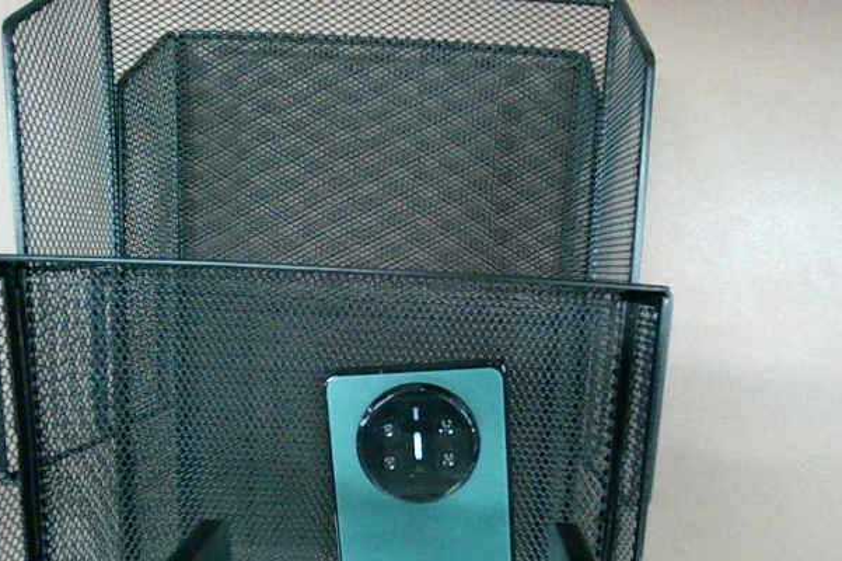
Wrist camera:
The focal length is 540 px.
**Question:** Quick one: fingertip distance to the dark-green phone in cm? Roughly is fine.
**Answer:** 5 cm

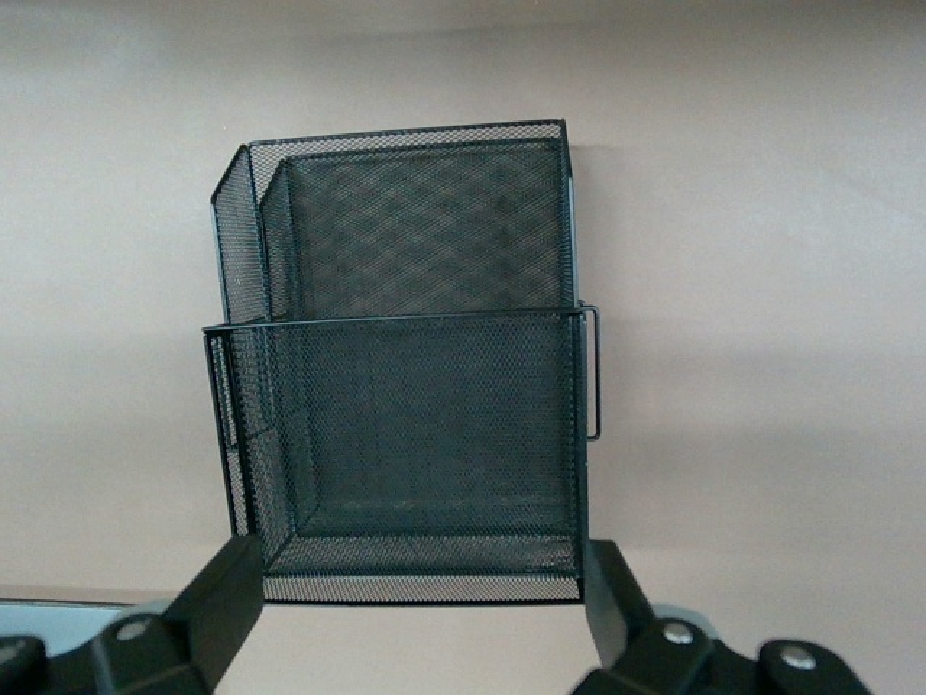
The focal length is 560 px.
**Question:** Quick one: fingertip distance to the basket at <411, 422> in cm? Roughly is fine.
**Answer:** 35 cm

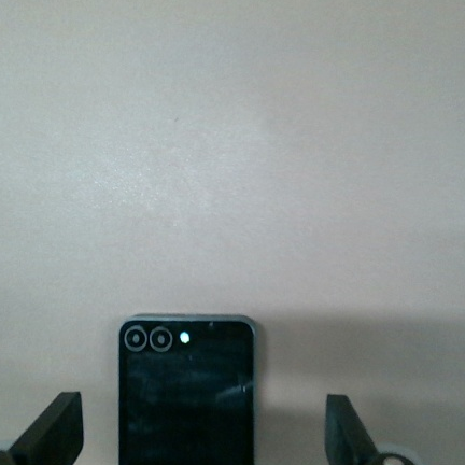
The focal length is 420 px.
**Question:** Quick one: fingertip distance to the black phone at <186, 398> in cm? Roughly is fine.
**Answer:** 6 cm

